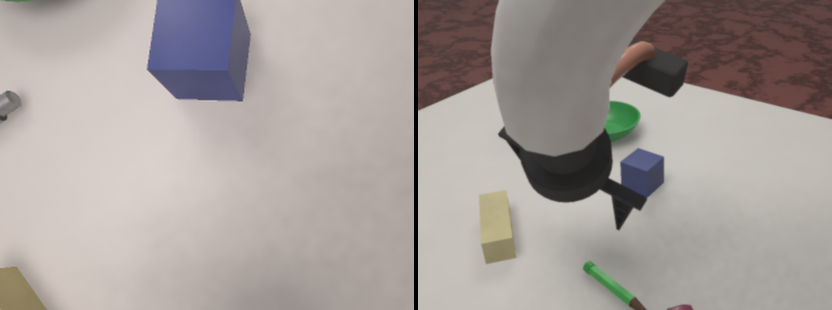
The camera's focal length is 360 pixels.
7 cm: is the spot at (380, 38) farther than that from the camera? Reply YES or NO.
YES
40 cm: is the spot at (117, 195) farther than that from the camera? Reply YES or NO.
NO
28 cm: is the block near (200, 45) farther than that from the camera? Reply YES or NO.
NO
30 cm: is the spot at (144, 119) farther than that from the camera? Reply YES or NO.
NO
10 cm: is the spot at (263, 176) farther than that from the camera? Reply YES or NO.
YES
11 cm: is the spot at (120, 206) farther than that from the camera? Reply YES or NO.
YES
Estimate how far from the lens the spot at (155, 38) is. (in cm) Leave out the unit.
16.2
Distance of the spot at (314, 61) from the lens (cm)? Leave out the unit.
17.7
